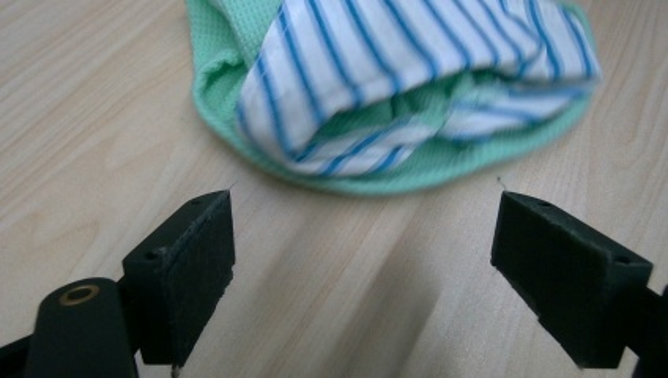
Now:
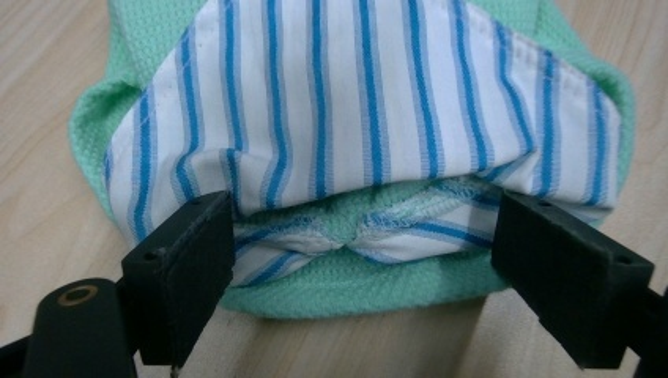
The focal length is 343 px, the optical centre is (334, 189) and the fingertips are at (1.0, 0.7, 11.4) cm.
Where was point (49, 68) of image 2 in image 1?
[144, 45]
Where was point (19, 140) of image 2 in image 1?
[118, 96]
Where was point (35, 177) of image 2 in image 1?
[128, 125]
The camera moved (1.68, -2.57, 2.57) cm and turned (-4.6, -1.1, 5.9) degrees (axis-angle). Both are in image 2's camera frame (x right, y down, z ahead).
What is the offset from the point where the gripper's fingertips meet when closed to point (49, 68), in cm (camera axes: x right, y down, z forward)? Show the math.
Same point in image 1: (144, 45)
Lens distortion: small
Without the rotation = (144, 45) rotated by (4.6, 1.1, -5.9) degrees = (130, 34)
Shift in x = 130 - 49 = 81 px
Pixels from centre = 130 - 334 = -204 px
Depth = (focal length * move right - pixels from centre * move ahead) / shift = (343 * 1.68 - (-204) * 2.57) / 81 = (576.24 - (-524.28)) / 81 = 1100.52 / 81 = 13.6 cm
Right of the camera = (x - centre x) * depth / focal length = (49 - 334) * 13.6 / 343 = -11.3 cm
Down from the camera = (y - centre y) * depth / focal length = (68 - 189) * 13.6 / 343 = -4.8 cm
From the fingertips = (right, down, depth) - fingertips = (-11.3, -4.8, 13.6) - (1.0, 0.7, 11.4) = (-12.3, -5.5, 2.2) cm
Between the fingers? no
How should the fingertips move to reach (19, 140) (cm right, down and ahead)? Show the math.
Same point in image 1: (118, 96)
Lens distortion: small
Without the rotation = (118, 96) rotated by (4.6, 1.1, -5.9) degrees = (112, 90)
Shift in x = 112 - 19 = 93 px
Pixels from centre = 112 - 334 = -222 px
Depth = (focal length * move right - pixels from centre * move ahead) / shift = (343 * 1.68 - (-222) * 2.57) / 93 = (576.24 - (-570.54)) / 93 = 1146.78 / 93 = 12.3 cm
Right of the camera = (x - centre x) * depth / focal length = (19 - 334) * 12.3 / 343 = -11.3 cm
Down from the camera = (y - centre y) * depth / focal length = (140 - 189) * 12.3 / 343 = -1.8 cm
From the fingertips = (right, down, depth) - fingertips = (-11.3, -1.8, 12.3) - (1.0, 0.7, 11.4) = (-12.3, -2.5, 0.9) cm
Between the fingers? no
